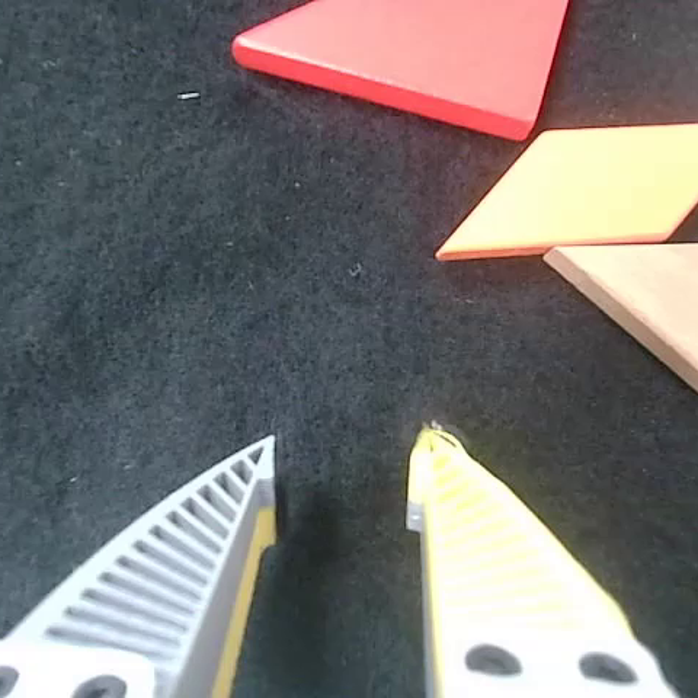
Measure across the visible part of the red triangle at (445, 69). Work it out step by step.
True size ≈ 7.3 cm
Endpoints: (259, 69), (548, 69)
Size in pixels = 548 − 259 = 289 px
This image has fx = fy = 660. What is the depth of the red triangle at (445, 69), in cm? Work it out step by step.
Depth = focal length × true size ÷ size in pixels = 660 × 7.3 ÷ 289 = 16.7 cm
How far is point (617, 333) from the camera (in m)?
0.16
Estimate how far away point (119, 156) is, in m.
0.16
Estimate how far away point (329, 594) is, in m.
0.14
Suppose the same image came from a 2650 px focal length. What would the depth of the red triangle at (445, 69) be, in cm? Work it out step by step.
Depth = focal length × true size ÷ size in pixels = 2650 × 7.3 ÷ 289 = 66.9 cm
